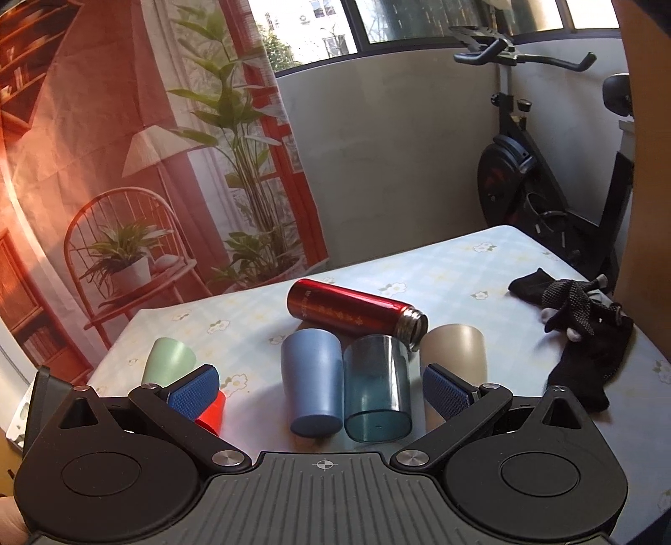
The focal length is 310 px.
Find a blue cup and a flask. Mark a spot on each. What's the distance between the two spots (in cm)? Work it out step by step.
Blue cup: at (313, 382), depth ≈ 28.9 cm
Flask: at (352, 312), depth ≈ 36.9 cm
Gap across the image ≈ 7.5 cm
Depth gap = 36.9 − 28.9 = 8.0 cm
Straight-line distance = √(gap across the image² + depth gap²) = √(7.5² + 8.0²) = 11.0 cm
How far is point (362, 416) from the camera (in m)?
0.247
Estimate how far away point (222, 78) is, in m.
0.790
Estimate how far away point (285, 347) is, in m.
0.333
